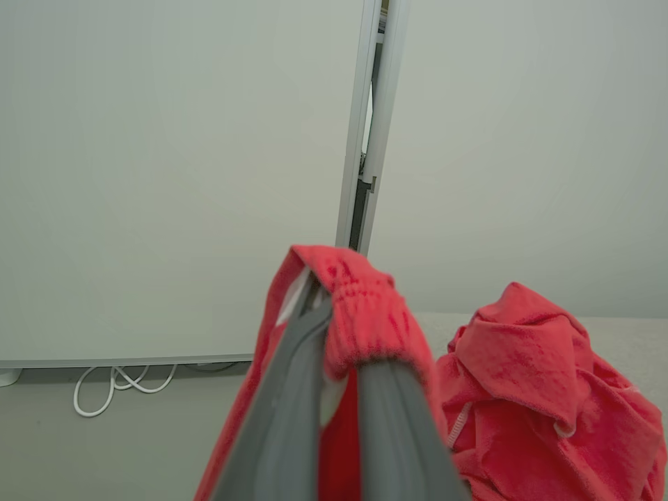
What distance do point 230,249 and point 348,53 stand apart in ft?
1.387

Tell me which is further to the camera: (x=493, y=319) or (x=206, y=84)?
(x=206, y=84)

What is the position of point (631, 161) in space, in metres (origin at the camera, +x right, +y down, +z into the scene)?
(0.706, -0.211, 0.763)

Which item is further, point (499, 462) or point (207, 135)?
point (207, 135)

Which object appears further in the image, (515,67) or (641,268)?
(641,268)

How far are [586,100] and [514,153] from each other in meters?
0.186

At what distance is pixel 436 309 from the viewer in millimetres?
839

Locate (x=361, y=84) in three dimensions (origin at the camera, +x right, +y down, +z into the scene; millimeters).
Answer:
(50, -299, 608)

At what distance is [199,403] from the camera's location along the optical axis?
74.6cm

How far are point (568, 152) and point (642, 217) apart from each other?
330 millimetres

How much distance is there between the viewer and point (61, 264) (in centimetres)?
63.5

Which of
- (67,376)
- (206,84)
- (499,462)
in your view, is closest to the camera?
(499,462)

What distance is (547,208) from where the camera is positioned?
77.3 cm

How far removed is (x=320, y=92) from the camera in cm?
60.1

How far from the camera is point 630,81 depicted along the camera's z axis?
2.235 feet

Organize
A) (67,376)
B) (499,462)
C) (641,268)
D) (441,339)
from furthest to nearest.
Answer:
(641,268) → (67,376) → (441,339) → (499,462)

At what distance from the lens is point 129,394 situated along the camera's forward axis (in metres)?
0.749

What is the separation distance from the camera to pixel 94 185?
595mm

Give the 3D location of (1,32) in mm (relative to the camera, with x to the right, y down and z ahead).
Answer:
(-499, -327, 488)

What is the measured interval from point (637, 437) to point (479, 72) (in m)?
0.635

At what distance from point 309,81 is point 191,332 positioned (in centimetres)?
56.1

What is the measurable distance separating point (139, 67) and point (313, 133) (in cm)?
29.6

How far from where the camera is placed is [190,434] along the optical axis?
676 mm
